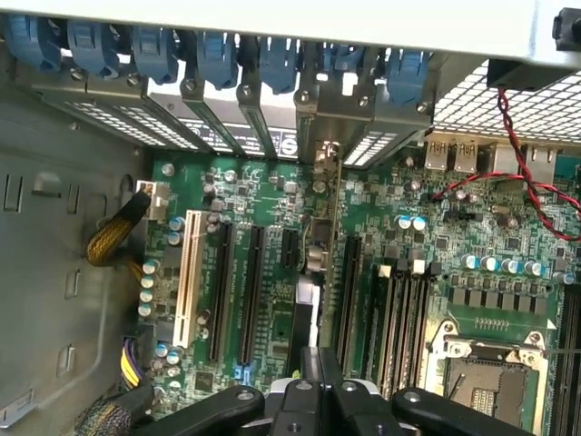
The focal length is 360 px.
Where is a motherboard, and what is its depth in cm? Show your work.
Position in the image: (438, 295)
Edge pixels: (144, 275), (563, 294)
Size in pixels = √((563 - 144)² + (294 - 275)²) = 419 px
Physical size ≈ 27.2 cm
Depth = focal length × physical size / size in pixels = 360 × 27.2 / 419 = 23.4 cm
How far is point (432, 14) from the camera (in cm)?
8.2
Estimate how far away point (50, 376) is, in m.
0.168
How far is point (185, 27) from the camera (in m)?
0.085
